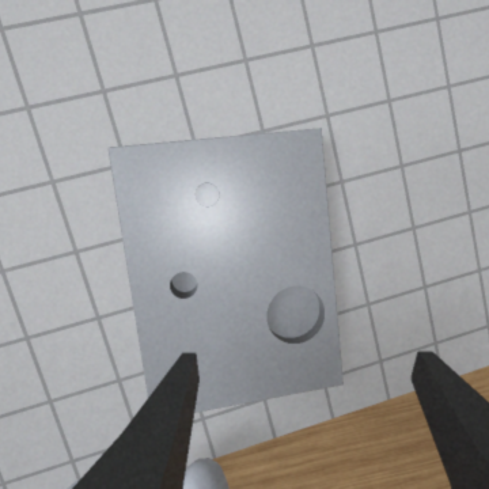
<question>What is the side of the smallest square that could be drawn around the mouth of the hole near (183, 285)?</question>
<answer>1.0 centimeters</answer>
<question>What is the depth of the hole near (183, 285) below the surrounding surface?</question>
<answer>1.1 centimeters</answer>
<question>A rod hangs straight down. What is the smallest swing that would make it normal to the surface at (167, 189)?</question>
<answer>0 degrees</answer>
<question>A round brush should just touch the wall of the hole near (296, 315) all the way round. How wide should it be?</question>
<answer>2.4 centimeters</answer>
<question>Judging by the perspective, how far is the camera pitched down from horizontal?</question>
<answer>81 degrees</answer>
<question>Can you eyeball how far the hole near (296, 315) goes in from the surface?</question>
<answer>0.7 centimeters</answer>
